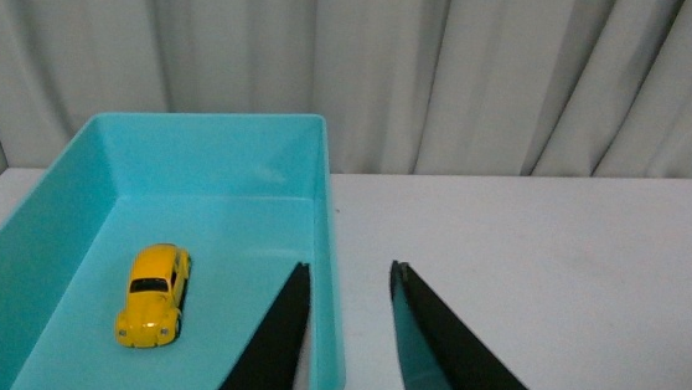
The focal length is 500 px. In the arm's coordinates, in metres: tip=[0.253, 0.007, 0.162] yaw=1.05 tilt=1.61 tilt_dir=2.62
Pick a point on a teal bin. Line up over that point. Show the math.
Teal bin: pixel (330, 267)
Spot straight below the gripper: below the image
Error right in the image ≈ 0.016 m
Error up in the image ≈ 0.174 m
Image right, in the arm's axes = (cos(yaw), sin(yaw)) = (cos(1.05), sin(1.05)) = (0.498, 0.867)
Image up, in the arm's axes = (-sin(yaw), cos(yaw)) = (-0.867, 0.498)
Move = error right * image right + error up * image up = 0.016 * (0.498, 0.867) + 0.174 * (-0.867, 0.498) = (-0.143, 0.101) m
New position = tip + move = (0.253, 0.007) + (-0.143, 0.101) = (0.110, 0.108) m
Length of the move = sqrt((-0.143)^2 + 0.101^2) = 0.175 m
Lined up before moving (within 0.02 m)? 0.175 >= 0.02, so no
